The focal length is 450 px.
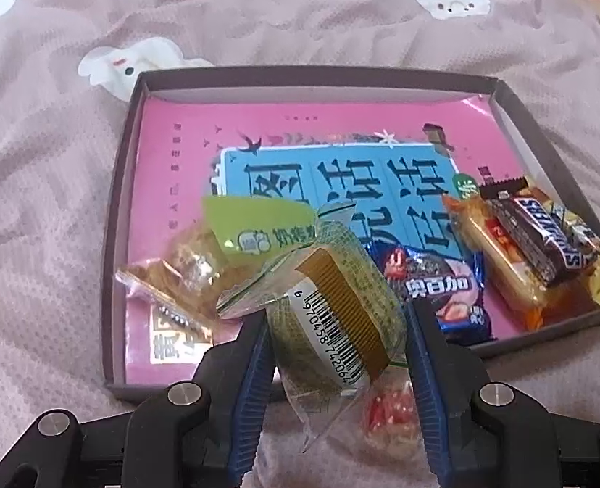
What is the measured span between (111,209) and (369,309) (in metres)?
0.17

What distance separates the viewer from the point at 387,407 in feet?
0.59

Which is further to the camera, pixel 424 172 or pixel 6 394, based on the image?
pixel 424 172

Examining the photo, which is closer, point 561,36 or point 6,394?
point 6,394

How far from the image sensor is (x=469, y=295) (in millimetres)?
217

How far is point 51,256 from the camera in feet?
0.77

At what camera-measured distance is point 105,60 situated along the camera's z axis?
334 mm

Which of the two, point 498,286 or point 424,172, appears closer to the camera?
point 498,286

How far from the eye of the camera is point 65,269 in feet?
0.75

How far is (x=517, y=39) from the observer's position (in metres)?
0.42

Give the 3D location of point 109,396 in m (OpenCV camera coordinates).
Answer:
(-0.086, 0.070, 0.182)

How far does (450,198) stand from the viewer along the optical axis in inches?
10.56

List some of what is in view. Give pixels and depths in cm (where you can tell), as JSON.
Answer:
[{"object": "green-labelled snack", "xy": [261, 229], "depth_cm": 21.6}, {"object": "grey tray", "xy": [311, 76], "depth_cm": 32.5}, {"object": "orange wafer", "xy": [498, 270], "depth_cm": 24.0}, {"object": "clear wrapper", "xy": [334, 320]}, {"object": "blue cookie pack", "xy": [440, 291], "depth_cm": 22.0}]

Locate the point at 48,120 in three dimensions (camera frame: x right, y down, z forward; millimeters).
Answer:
(-184, -83, 277)

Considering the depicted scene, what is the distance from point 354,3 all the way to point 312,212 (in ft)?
0.91

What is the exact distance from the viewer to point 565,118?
33.7 centimetres

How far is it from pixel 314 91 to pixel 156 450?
1.004 ft

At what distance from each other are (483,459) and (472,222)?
0.676ft
